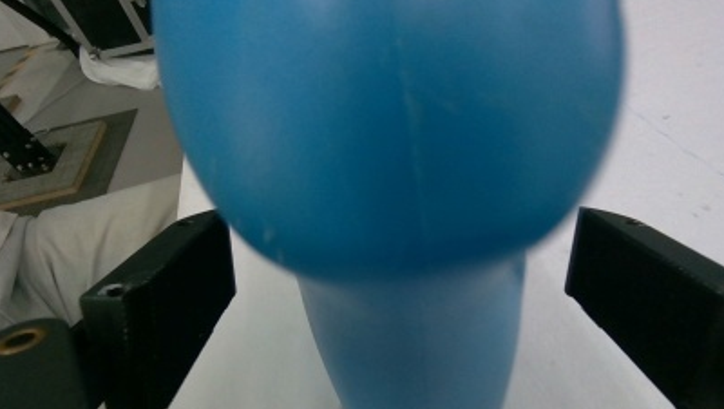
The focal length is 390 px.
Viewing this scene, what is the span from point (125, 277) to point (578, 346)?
16.9 centimetres

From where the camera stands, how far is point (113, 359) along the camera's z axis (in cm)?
6.2

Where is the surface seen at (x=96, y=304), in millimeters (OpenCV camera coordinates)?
(-40, 15, 60)

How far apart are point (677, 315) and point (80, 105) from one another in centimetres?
219.5

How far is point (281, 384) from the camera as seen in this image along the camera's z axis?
17.0cm

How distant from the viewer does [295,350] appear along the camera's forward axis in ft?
0.588

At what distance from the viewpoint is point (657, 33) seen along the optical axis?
1.019ft

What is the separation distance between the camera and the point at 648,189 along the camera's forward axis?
8.29 inches

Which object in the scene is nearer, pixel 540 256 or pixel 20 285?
pixel 540 256

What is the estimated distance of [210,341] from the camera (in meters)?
0.188

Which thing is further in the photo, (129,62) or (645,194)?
(129,62)

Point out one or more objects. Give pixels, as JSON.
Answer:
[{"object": "blue bottle", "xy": [390, 123]}]

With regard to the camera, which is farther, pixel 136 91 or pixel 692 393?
pixel 136 91

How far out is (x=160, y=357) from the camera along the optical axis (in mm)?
68

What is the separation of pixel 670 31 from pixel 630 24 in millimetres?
29

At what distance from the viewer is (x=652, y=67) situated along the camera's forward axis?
0.282 m

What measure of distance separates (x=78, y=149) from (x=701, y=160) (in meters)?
1.789

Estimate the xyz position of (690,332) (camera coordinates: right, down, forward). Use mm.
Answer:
(56, 22, 66)
